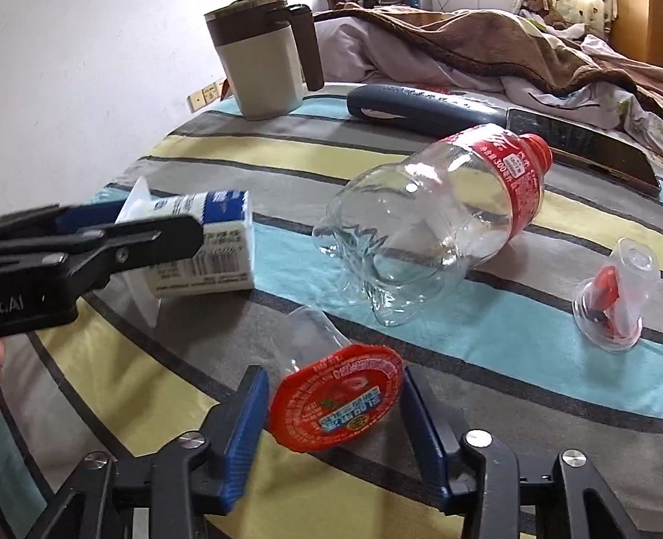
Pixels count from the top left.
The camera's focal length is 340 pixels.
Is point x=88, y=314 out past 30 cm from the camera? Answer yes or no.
no
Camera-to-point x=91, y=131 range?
96.6 cm
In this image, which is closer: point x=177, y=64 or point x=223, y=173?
point x=223, y=173
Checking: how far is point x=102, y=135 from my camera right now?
101.5 cm
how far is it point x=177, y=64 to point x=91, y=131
49.0 cm
